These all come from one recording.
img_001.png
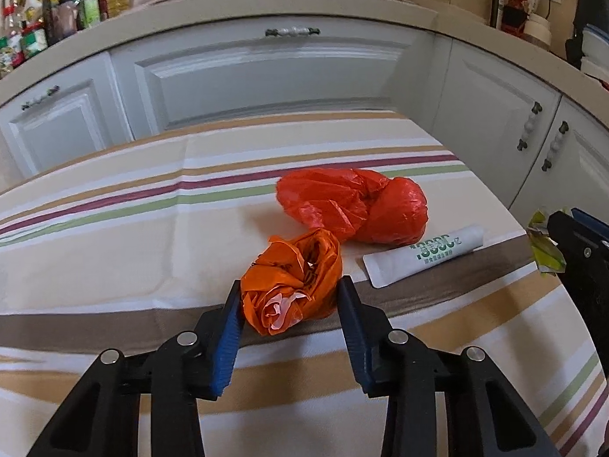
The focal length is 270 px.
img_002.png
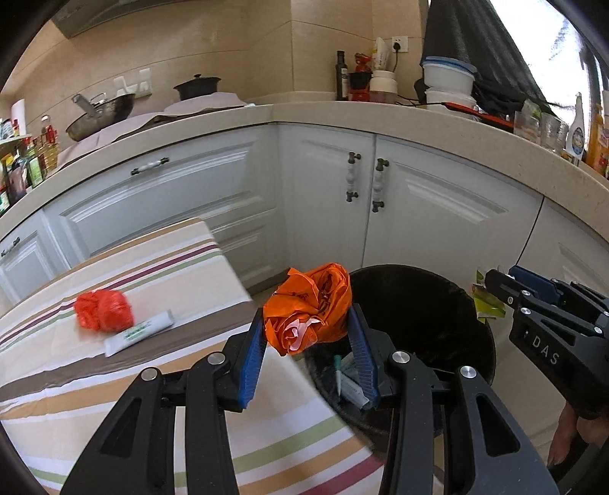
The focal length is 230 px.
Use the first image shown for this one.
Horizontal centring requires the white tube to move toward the left.
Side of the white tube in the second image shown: left.
